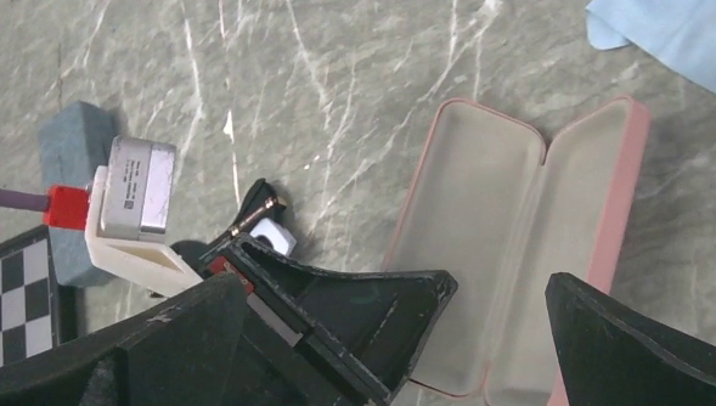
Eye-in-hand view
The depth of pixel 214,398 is 13.1 centimeters.
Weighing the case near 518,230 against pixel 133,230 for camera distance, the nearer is pixel 133,230.
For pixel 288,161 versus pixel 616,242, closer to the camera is pixel 616,242.
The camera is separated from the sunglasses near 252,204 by 40.9 centimeters.
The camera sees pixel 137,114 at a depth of 51.5 centimeters.
